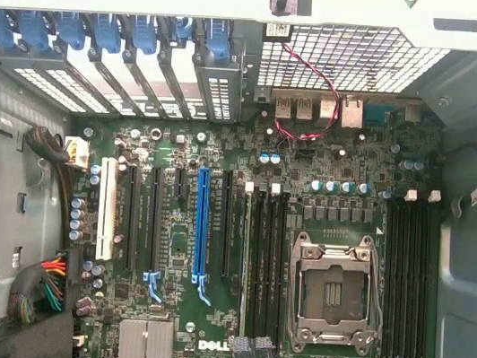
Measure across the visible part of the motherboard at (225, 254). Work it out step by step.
Real size ~ 30.3 cm
Endpoints: (83, 252), (429, 258)
Size in the image = sqrt((429 - 83)**2 + (258 - 252)**2) = 346 px
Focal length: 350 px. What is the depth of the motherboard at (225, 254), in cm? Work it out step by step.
Distance = focal length * real size / size in the image = 350 * 30.3 / 346 = 30.7 cm
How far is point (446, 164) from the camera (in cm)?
30.4
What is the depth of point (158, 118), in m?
0.314
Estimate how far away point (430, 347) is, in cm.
30.4
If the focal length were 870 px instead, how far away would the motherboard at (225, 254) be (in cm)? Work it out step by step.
Distance = focal length * real size / size in the image = 870 * 30.3 / 346 = 76.2 cm
